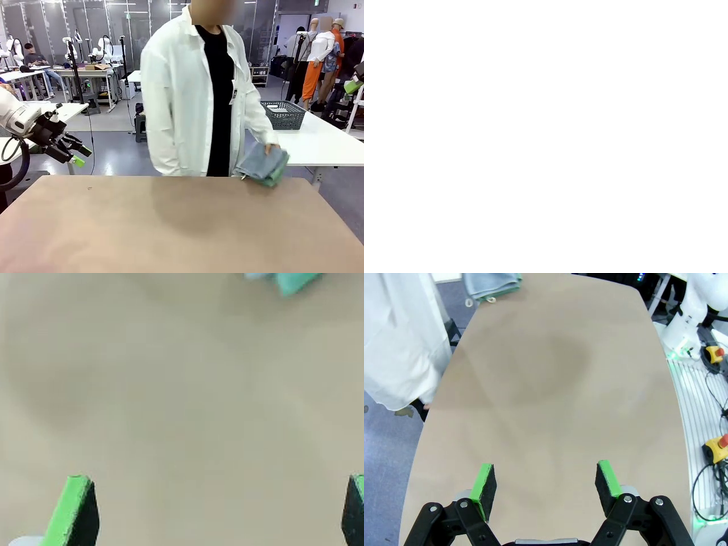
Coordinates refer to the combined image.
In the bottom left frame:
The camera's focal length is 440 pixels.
**Question:** What's the distance to pixel (x=17, y=514) from the camera position?
**Answer:** 68.6 centimetres

**Question:** Need depth of pixel (x=174, y=344) from the camera.
**Answer:** 64.0 centimetres

**Question:** Camera distance of pixel (x=20, y=478)?
**Answer:** 69.3 centimetres

**Question:** What distance is pixel (x=168, y=288) from the camera at?
**Answer:** 65.6 centimetres

**Question:** What's the range from the camera to pixel (x=129, y=536)?
**Answer:** 62.5 centimetres

**Question:** depth from camera for pixel (x=252, y=463)
**Answer:** 58.7 centimetres

